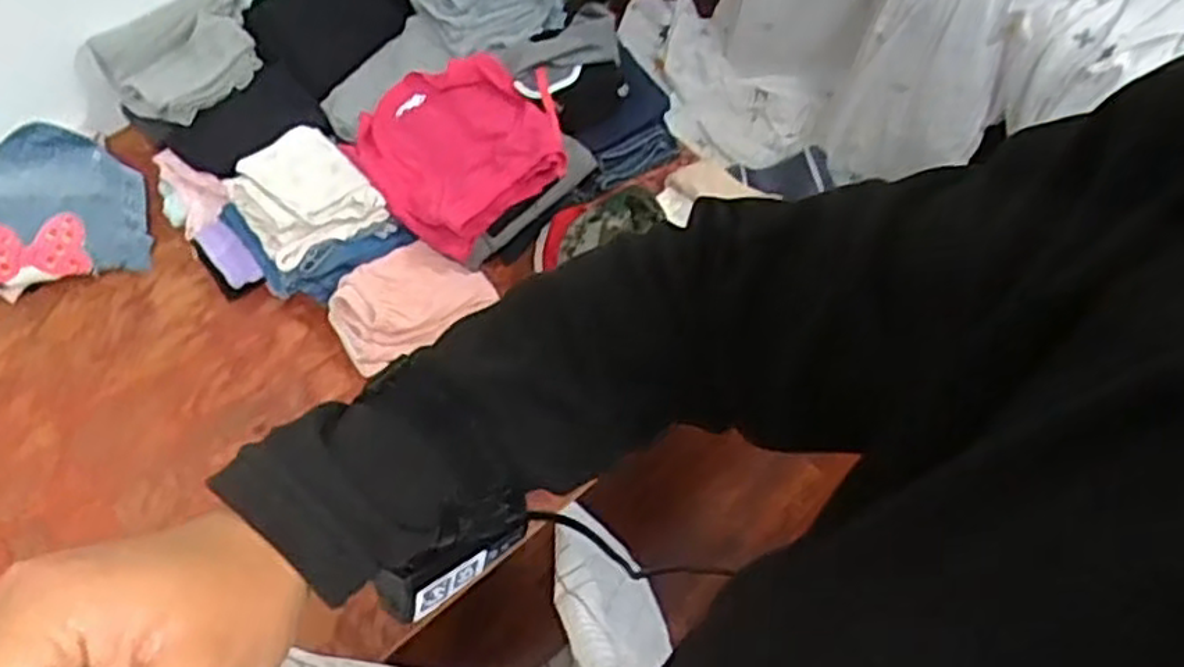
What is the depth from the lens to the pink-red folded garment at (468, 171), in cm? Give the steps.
Edges: (389, 211), (545, 70)
True size across the line of sight ≈ 26.8 cm
Apparent size = √((545 - 389)² + (211 - 70)²) = 210 px
Focal length ≈ 910 px
Distance = focal length × true size / apparent size = 910 × 26.8 / 210 = 116.1 cm
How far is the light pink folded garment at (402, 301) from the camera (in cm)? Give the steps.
Edges: (345, 351), (484, 274)
True size across the line of sight ≈ 20.2 cm
Apparent size = √((484 - 345)² + (351 - 274)²) = 159 px
Distance = focal length × true size / apparent size = 910 × 20.2 / 159 = 115.6 cm
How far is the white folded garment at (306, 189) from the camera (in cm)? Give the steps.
Edges: (249, 228), (354, 165)
True size across the line of sight ≈ 15.3 cm
Apparent size = √((354 - 249)² + (228 - 165)²) = 122 px
Distance = focal length × true size / apparent size = 910 × 15.3 / 122 = 114.1 cm
